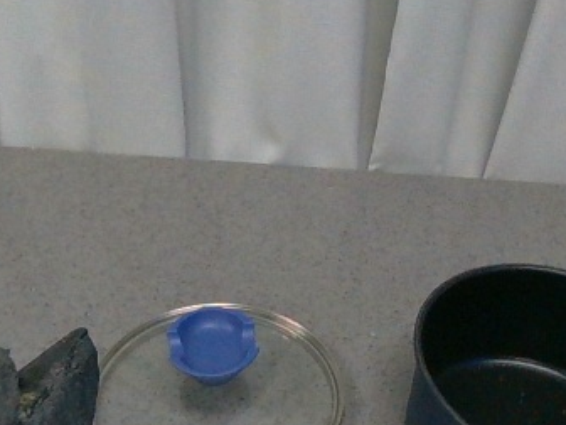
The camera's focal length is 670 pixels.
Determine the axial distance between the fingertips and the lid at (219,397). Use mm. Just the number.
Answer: 253
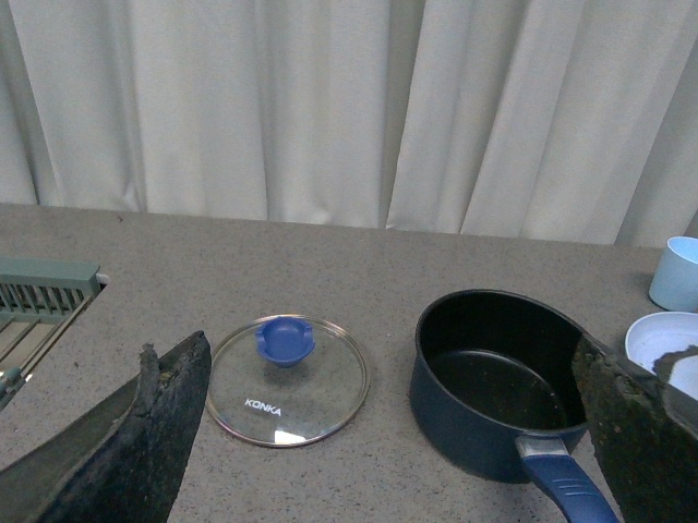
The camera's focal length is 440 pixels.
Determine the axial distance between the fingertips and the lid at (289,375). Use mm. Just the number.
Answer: 253
